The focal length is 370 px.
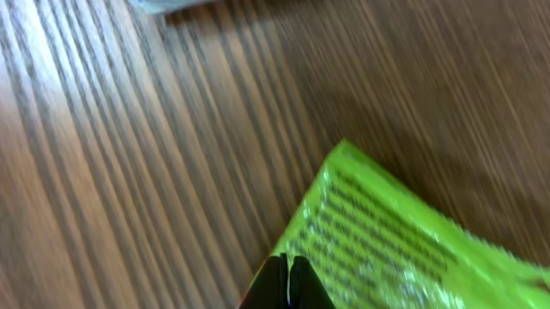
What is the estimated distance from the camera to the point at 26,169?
161mm

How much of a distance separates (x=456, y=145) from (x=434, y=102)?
20 mm

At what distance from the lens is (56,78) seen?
15.8 cm

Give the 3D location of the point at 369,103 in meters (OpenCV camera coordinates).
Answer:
(0.038, -0.021, 0.147)

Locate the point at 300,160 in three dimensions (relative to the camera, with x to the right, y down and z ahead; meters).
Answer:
(0.011, 0.002, 0.150)

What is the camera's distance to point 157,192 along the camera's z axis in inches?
6.16

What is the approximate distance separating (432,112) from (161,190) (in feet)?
0.381

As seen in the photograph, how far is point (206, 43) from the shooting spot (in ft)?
0.495

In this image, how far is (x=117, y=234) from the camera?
0.523 feet

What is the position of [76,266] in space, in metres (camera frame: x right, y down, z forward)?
(-0.085, 0.048, 0.162)

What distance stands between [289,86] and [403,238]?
0.248ft

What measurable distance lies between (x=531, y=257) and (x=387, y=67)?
9.6cm

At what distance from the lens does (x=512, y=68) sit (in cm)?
14.1

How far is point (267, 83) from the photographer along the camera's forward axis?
0.150 meters

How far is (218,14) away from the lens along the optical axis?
0.491 ft

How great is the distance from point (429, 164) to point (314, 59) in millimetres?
63

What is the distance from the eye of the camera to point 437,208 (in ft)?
0.482

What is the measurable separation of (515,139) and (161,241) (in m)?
0.151
